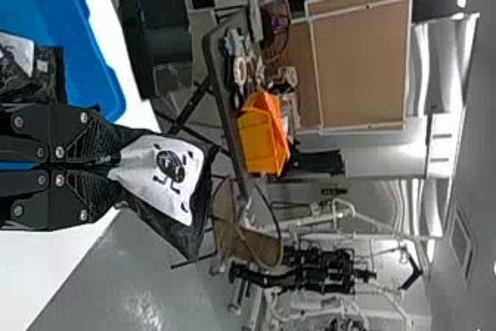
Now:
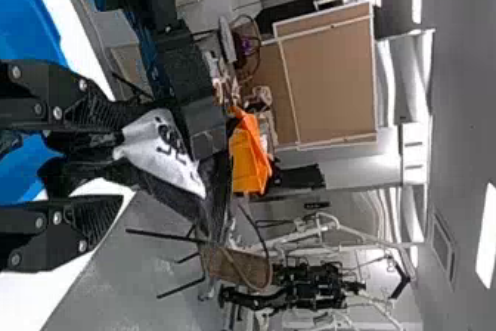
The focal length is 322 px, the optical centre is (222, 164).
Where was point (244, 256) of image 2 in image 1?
[256, 235]
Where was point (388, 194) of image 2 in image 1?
[410, 185]
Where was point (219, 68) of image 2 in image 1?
[244, 47]
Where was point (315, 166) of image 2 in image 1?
[336, 151]
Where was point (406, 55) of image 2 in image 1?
[445, 41]
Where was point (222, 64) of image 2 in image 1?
[248, 42]
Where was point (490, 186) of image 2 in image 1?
out of view
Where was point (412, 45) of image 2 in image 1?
[453, 30]
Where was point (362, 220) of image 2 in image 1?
[380, 210]
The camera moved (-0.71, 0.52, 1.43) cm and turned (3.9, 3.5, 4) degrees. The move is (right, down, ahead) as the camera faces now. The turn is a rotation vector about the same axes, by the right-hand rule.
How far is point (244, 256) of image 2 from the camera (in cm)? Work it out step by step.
In image 1: (256, 235)
Lens distortion: small
Corrected for the turn = (256, 235) rotated by (-3.9, -3.5, -4) degrees = (242, 256)
Shift in x = 242 − 244 = -2 px, too small to triangulate
Depth by eye ≈ 215.5 cm
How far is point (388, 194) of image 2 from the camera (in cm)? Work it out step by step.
In image 1: (410, 185)
Lens distortion: small
Corrected for the turn = (410, 185) rotated by (-3.9, -3.5, -4) degrees = (387, 194)
Shift in x = 387 − 388 = -1 px, too small to triangulate
Depth by eye ≈ 464.6 cm
